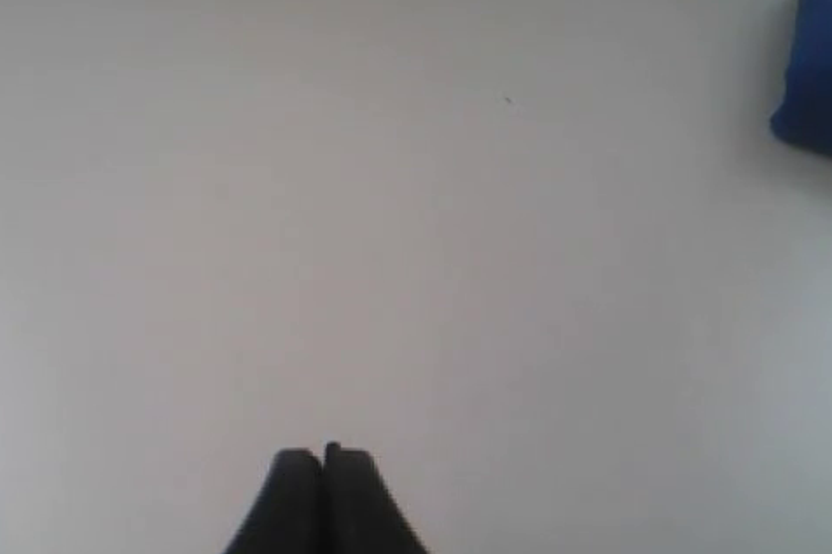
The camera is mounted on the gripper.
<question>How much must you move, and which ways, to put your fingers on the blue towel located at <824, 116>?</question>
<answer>Travel 19.8cm to the right, 1.4cm up and 23.9cm forward.</answer>
